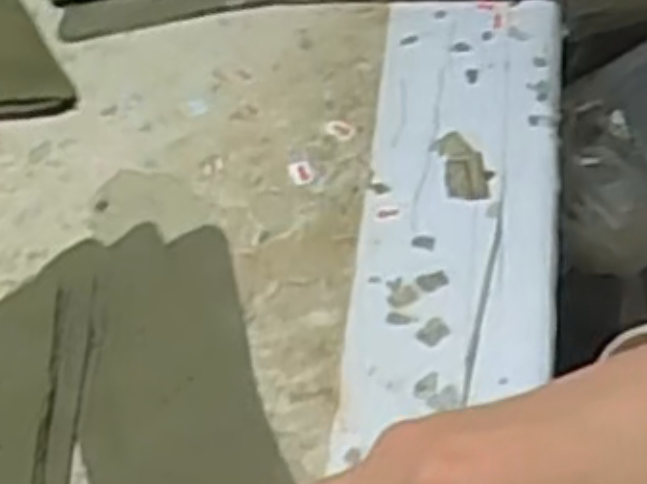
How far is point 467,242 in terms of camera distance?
0.395 metres

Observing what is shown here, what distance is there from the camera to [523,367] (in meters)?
0.360

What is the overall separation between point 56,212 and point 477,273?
0.148m

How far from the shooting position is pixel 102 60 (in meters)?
0.459

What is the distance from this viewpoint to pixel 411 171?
0.417 m

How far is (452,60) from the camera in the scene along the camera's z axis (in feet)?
1.486

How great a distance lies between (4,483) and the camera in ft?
1.091

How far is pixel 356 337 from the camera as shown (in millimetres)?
370

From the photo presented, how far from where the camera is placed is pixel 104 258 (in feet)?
1.267

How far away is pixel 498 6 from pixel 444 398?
18.3 centimetres

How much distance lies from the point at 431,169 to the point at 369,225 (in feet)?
0.113

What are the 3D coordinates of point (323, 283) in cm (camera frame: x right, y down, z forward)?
(0.0, 1.3, 38.5)

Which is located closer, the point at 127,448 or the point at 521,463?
the point at 521,463

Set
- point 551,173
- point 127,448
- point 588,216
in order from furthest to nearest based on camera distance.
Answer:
1. point 588,216
2. point 551,173
3. point 127,448

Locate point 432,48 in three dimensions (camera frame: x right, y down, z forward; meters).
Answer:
(0.043, -0.076, 0.458)

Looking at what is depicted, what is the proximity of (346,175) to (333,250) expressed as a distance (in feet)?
0.109

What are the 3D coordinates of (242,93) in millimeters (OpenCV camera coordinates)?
(-31, -57, 444)

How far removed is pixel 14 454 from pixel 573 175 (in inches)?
9.58

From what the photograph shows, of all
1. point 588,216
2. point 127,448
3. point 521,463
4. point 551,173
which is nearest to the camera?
point 521,463

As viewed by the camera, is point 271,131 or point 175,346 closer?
point 175,346

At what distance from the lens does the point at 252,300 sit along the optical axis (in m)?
0.381

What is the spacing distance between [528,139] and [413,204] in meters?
0.054

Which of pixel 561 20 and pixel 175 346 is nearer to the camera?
pixel 175 346
